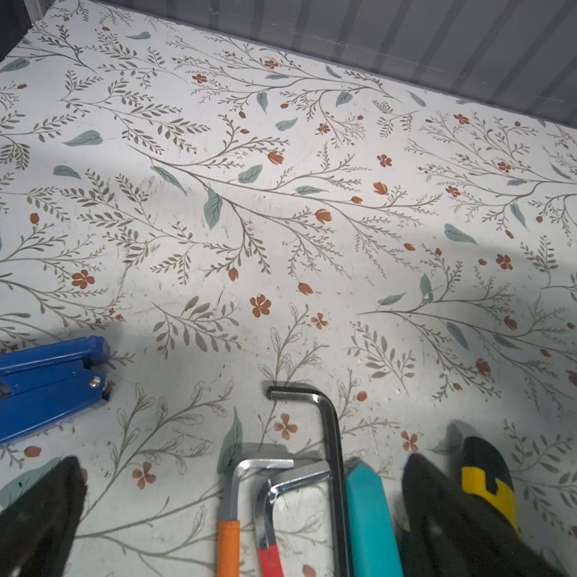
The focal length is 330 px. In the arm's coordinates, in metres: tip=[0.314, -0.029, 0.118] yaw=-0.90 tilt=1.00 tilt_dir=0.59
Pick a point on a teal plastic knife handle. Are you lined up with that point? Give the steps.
Teal plastic knife handle: at (377, 559)
Where the gripper would land, going straight down: (215, 484)
Gap right in the picture ≈ 0.086 m
Gap up in the picture ≈ -0.033 m
Picture right, in the arm's axes = (cos(yaw), sin(yaw)) = (cos(-0.90), sin(-0.90)) = (0.622, -0.783)
Picture up, in the arm's axes = (-sin(yaw), cos(yaw)) = (0.783, 0.622)
Move = gap right × picture right + gap up × picture up = 0.086 × (0.622, -0.783) + (-0.033) × (0.783, 0.622) = (0.028, -0.088) m
Goal = tip + move = (0.314, -0.029) + (0.028, -0.088) = (0.342, -0.117) m
Length of the move = √(0.028² + (-0.088)²) = 0.092 m
Lined up (within 0.02 m)? 0.092 ≥ 0.02, so no
